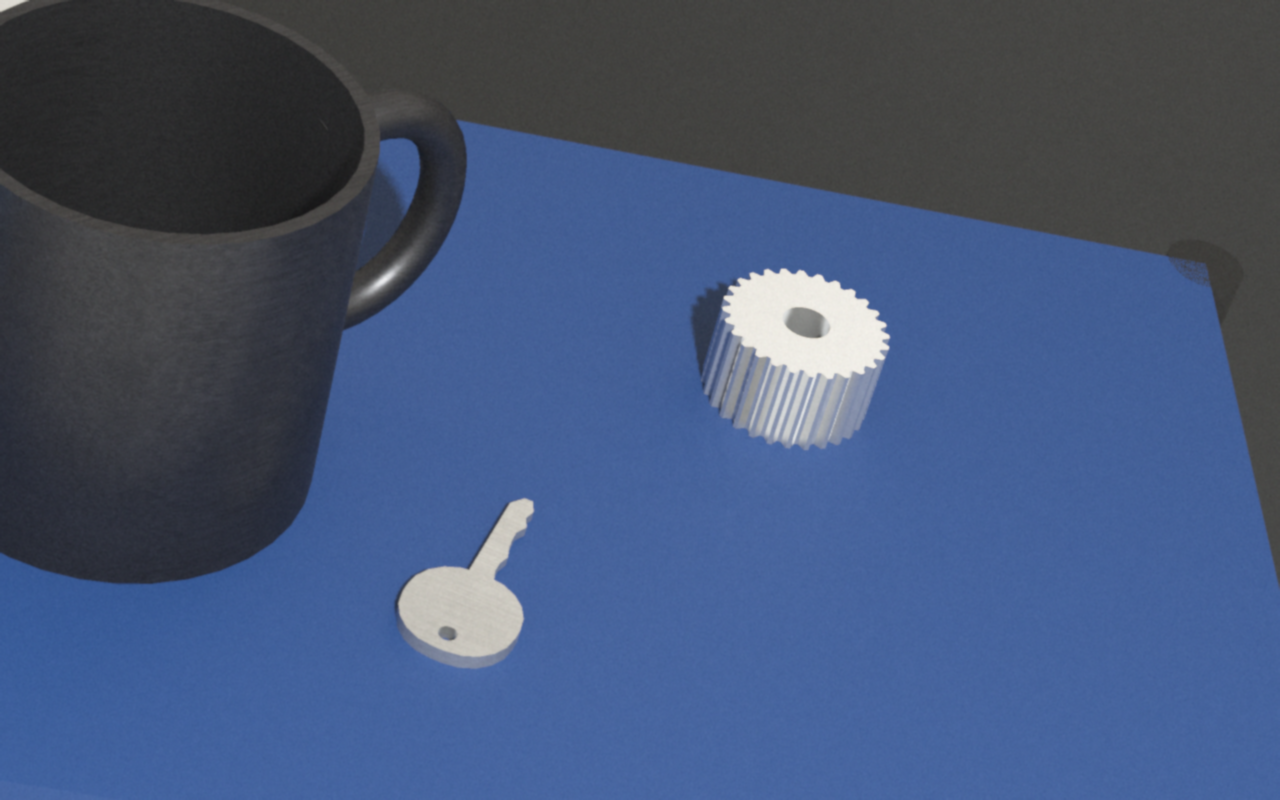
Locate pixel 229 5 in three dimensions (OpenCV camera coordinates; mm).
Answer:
(-81, -78, 602)

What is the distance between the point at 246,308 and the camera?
0.56 meters

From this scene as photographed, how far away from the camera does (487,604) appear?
0.60 meters

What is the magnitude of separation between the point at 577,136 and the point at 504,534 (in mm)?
836

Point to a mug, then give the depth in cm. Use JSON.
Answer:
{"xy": [180, 332], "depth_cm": 55.3}

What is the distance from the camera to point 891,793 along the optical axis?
0.59 m

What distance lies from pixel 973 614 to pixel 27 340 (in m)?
0.21

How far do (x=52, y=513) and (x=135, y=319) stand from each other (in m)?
0.05

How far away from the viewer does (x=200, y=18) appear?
602mm

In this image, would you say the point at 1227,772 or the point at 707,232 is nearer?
the point at 1227,772

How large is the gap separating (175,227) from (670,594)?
12.8cm

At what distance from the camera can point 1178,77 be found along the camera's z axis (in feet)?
3.67

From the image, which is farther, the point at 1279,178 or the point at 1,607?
the point at 1279,178

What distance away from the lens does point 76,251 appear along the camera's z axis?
0.54 metres

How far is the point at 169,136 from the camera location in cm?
62.0

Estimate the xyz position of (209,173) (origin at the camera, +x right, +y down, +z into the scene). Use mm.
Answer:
(-88, -47, 624)

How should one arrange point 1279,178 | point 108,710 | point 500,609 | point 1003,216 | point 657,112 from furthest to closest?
point 657,112 > point 1003,216 > point 1279,178 > point 500,609 > point 108,710

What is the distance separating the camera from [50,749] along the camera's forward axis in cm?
55.5
